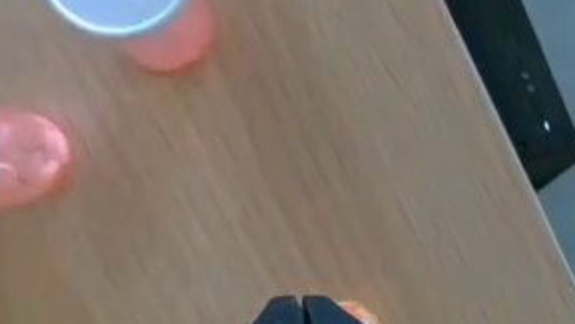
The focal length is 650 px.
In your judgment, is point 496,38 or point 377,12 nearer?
point 377,12

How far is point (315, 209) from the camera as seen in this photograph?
164mm

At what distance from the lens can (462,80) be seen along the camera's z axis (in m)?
0.17

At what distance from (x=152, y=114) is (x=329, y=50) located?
4.7 centimetres

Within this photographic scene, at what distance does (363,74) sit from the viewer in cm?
16.4

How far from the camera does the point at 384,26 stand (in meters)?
0.16

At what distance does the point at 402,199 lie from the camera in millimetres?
165

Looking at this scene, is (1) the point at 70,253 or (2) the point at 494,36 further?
(2) the point at 494,36

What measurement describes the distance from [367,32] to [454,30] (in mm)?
22

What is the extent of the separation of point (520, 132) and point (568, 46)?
532 mm

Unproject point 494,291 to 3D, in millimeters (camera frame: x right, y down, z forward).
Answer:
(53, 33, 166)

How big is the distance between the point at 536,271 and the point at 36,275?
129mm

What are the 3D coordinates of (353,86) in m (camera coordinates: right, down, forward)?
(0.016, -0.019, 0.164)

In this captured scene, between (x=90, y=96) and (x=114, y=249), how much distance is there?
4.0cm

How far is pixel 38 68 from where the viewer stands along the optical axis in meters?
0.16

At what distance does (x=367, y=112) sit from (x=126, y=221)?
0.221ft

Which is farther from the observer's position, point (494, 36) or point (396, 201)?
point (494, 36)

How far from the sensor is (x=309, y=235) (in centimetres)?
16.4

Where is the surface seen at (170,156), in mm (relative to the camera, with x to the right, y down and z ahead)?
(-30, -1, 163)

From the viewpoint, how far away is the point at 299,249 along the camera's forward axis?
0.538ft

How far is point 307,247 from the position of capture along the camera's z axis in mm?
164
